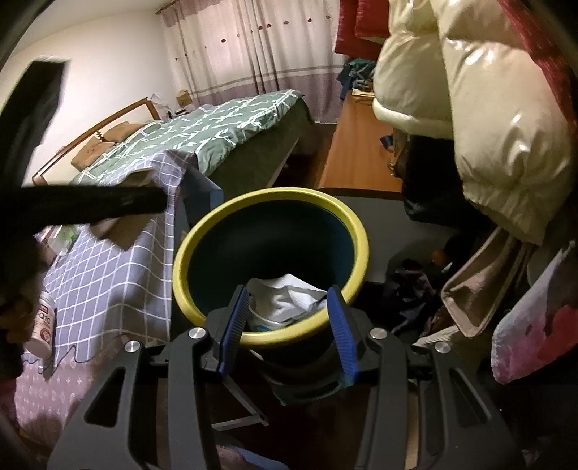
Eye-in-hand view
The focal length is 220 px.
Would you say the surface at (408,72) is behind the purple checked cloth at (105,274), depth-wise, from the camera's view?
no

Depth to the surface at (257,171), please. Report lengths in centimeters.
Approximately 114.1 cm.

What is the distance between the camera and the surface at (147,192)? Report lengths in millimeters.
About 123 mm.

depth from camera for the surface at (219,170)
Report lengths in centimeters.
Approximately 87.1 cm.

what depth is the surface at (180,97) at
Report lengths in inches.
Somewhere near 104.9 in.

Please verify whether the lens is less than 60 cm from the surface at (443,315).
yes

